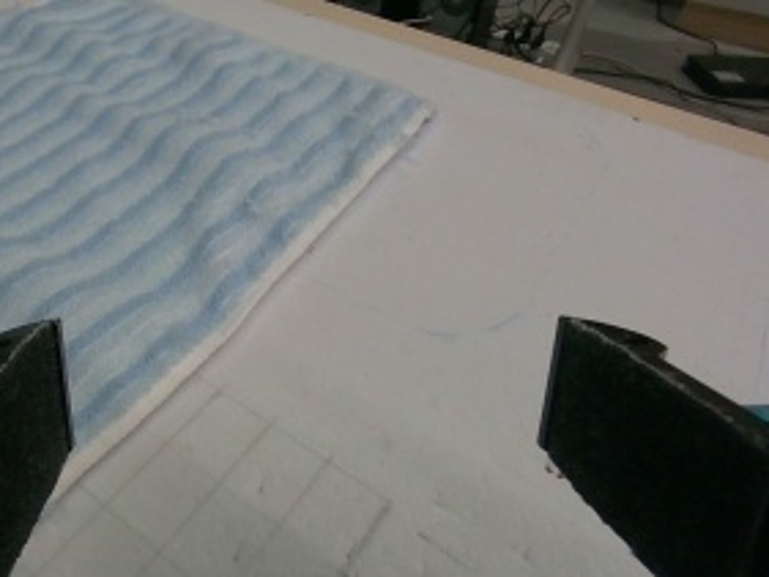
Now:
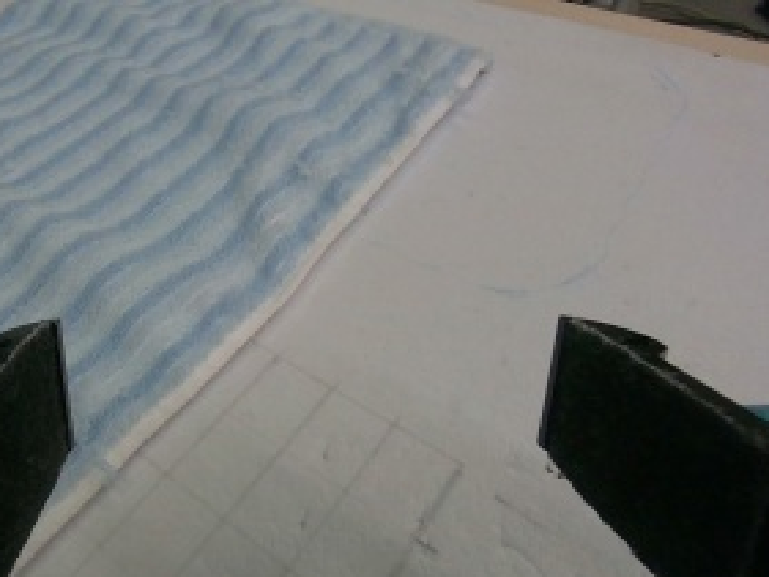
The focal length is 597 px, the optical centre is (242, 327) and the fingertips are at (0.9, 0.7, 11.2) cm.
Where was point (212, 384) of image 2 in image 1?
[153, 416]
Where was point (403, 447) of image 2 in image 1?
[336, 483]
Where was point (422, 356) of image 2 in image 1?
[358, 395]
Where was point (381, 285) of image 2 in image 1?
[322, 324]
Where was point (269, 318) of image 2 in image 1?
[213, 353]
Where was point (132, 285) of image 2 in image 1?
[79, 315]
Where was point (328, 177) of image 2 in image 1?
[277, 215]
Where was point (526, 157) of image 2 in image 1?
[463, 205]
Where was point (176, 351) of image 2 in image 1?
[119, 382]
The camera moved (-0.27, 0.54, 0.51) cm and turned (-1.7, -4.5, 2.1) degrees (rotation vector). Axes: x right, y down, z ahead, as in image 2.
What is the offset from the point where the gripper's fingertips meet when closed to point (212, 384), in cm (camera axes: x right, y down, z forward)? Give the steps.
In image 1: (153, 416)
Lens distortion: small
Corrected for the turn = (153, 416) rotated by (1.7, 4.5, -2.1) degrees = (204, 400)
Disparity in y = 400 - 384 = 16 px
Pixels from centre = 400 - 327 = 73 px
Depth = (focal length * move down - pixels from centre * move ahead) / disparity = (597 * 0.54 - 73 * 0.51) / 16 = (322.38 - 37.23) / 16 = 285.15 / 16 = 17.8 cm
Right of the camera = (x - centre x) * depth / focal length = (212 - 242) * 17.8 / 597 = -0.9 cm
Down from the camera = (y - centre y) * depth / focal length = (384 - 327) * 17.8 / 597 = 1.7 cm
From the fingertips = (right, down, depth) - fingertips = (-0.9, 1.7, 17.8) - (0.9, 0.7, 11.2) = (-1.8, 1.0, 6.6) cm
Would the fingertips close on that exact spot? no
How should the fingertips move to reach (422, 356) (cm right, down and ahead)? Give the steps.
In image 1: (358, 395)
Lens distortion: small
Corrected for the turn = (358, 395) rotated by (1.7, 4.5, -2.1) degrees = (409, 373)
Disparity in y = 373 - 356 = 17 px
Pixels from centre = 373 - 327 = 46 px
Depth = (focal length * move down - pixels from centre * move ahead) / disparity = (597 * 0.54 - 46 * 0.51) / 17 = (322.38 - 23.46) / 17 = 298.92 / 17 = 17.6 cm
Right of the camera = (x - centre x) * depth / focal length = (422 - 242) * 17.6 / 597 = 5.3 cm
Down from the camera = (y - centre y) * depth / focal length = (356 - 327) * 17.6 / 597 = 0.9 cm
From the fingertips = (right, down, depth) - fingertips = (5.3, 0.9, 17.6) - (0.9, 0.7, 11.2) = (4.4, 0.2, 6.4) cm
Would the fingertips close on that exact spot? no
